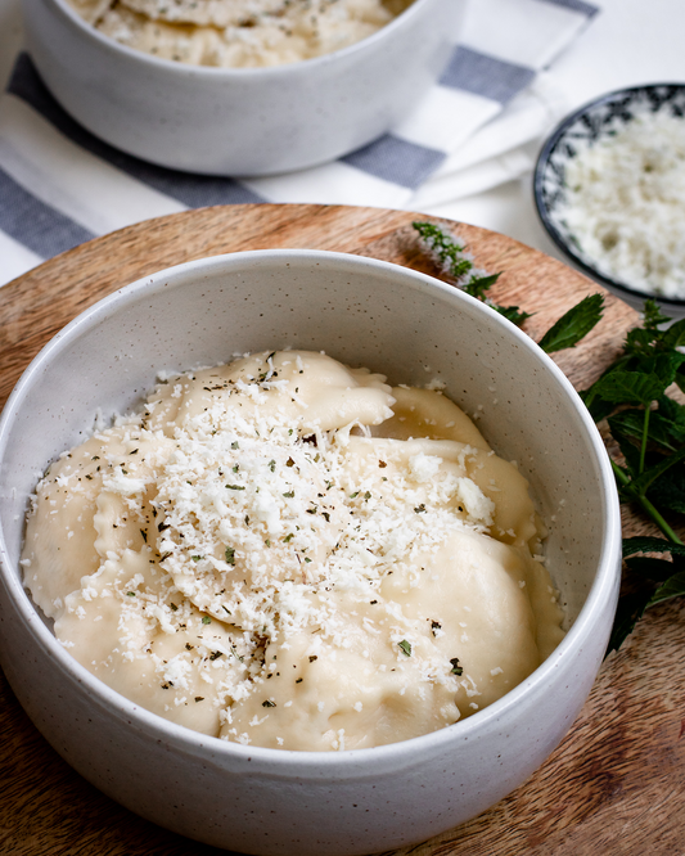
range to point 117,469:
12.0in.
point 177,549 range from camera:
11.4in.
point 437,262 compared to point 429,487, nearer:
Point 429,487.
